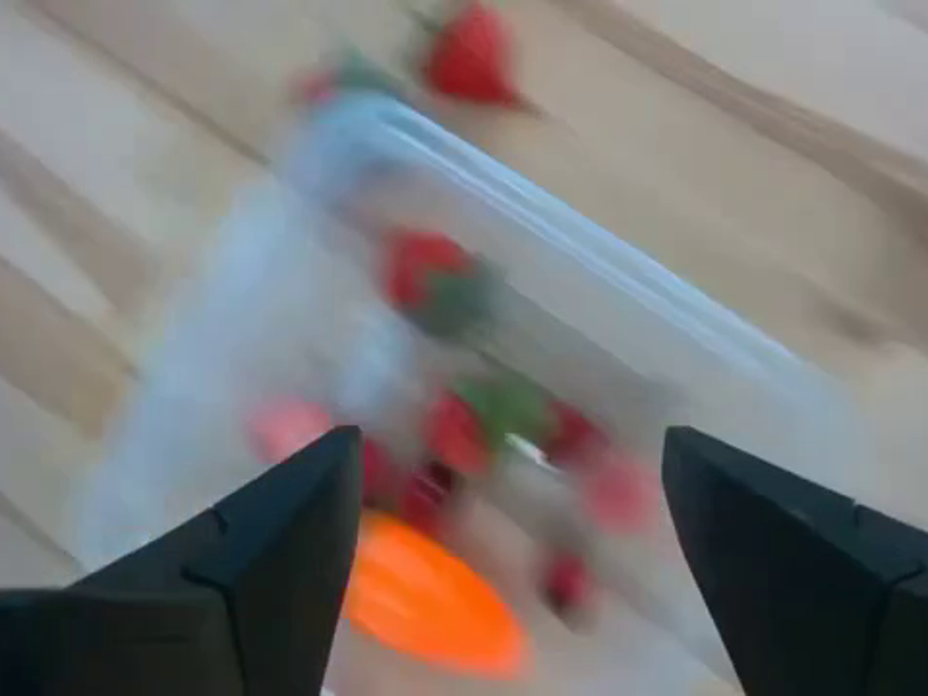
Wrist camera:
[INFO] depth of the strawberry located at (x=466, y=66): 0.221 metres
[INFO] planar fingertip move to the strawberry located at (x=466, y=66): 0.012 metres left and 0.071 metres up
